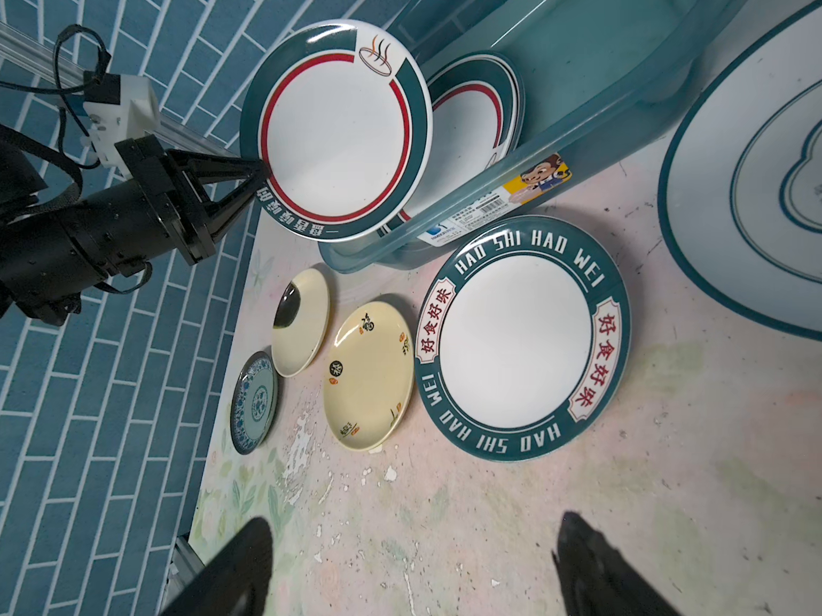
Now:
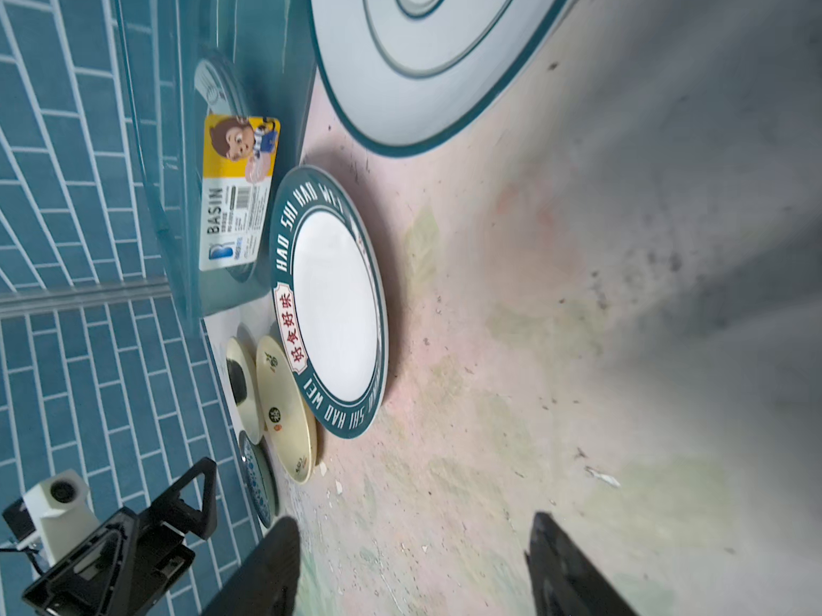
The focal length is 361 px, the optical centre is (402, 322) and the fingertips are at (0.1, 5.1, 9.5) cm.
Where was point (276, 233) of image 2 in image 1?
[479, 242]
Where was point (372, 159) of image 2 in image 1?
[651, 268]
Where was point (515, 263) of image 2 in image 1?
[780, 443]
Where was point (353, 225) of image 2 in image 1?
[609, 305]
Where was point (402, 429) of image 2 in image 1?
[534, 479]
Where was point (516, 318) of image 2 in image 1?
[754, 480]
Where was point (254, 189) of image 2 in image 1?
[504, 205]
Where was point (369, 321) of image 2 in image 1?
[563, 382]
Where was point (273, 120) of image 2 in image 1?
[569, 173]
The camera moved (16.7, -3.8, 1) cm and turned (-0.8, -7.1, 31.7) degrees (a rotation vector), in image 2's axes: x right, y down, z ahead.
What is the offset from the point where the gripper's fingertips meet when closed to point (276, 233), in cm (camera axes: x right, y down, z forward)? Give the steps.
In image 1: (479, 242)
Lens distortion: small
Without the rotation = (479, 242) rotated by (0.8, 7.1, -31.7) degrees = (468, 193)
Shift in x = 468 - 276 = 192 px
Pixels from centre = 468 - 402 = 66 px
Depth = (focal length × move right - pixels from centre × move ahead) / shift = (361 × 16.7 - 66 × 1) / 192 = (6028.7 - 66) / 192 = 5962.7 / 192 = 31.1 cm
Right of the camera ≈ -10.8 cm
Down from the camera ≈ -7.2 cm
From the fingertips = (right, down, depth) - fingertips = (-10.8, -7.2, 31.1) - (0.1, 5.1, 9.5) = (-10.9, -12.3, 21.6) cm
If I closed now, would that point be between the fingertips? no
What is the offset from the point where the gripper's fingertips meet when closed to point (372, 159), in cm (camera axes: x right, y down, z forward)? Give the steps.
In image 1: (651, 268)
Lens distortion: small
Without the rotation = (651, 268) rotated by (0.8, 7.1, -31.7) degrees = (646, 110)
Shift in x = 646 - 372 = 274 px
Pixels from centre = 646 - 402 = 244 px
Depth = (focal length × move right - pixels from centre × move ahead) / shift = (361 × 16.7 - 244 × 1) / 274 = (6028.7 - 244) / 274 = 5784.7 / 274 = 21.1 cm
Right of the camera ≈ -1.8 cm
Down from the camera ≈ -8.9 cm
From the fingertips = (right, down, depth) - fingertips = (-1.8, -8.9, 21.1) - (0.1, 5.1, 9.5) = (-1.9, -14.0, 11.6) cm
If I closed now, would that point be between the fingertips? no
